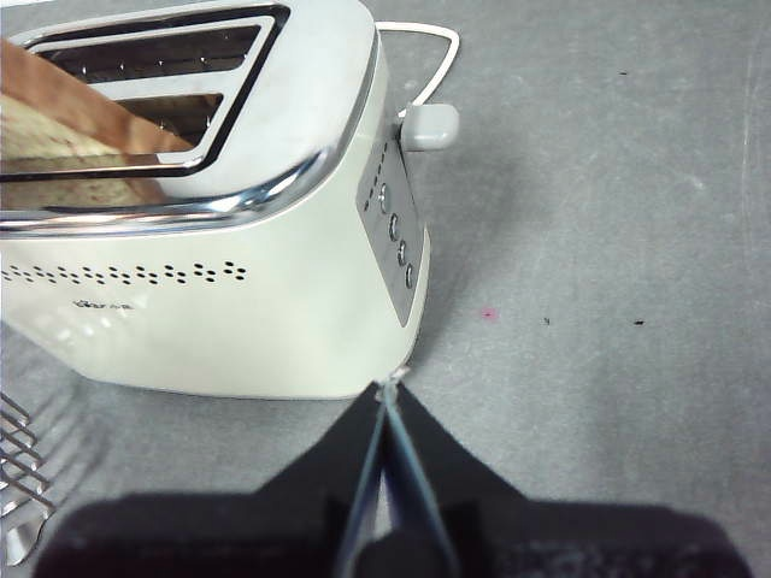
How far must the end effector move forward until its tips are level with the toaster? 9.0 cm.
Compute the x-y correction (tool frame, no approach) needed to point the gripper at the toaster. Left: 5.7 cm; up: 0.3 cm.
